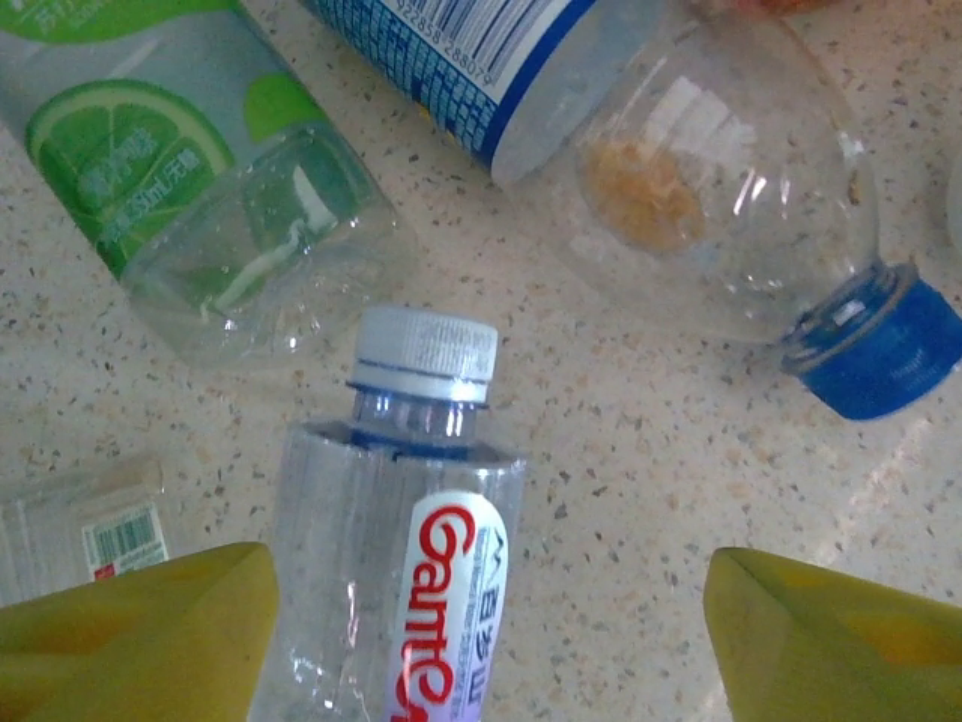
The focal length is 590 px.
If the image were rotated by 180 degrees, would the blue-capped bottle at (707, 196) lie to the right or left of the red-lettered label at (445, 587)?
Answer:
left
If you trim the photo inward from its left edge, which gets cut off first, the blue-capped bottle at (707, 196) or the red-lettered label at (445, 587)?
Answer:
the red-lettered label
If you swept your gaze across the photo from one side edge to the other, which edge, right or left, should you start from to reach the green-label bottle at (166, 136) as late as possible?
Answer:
right
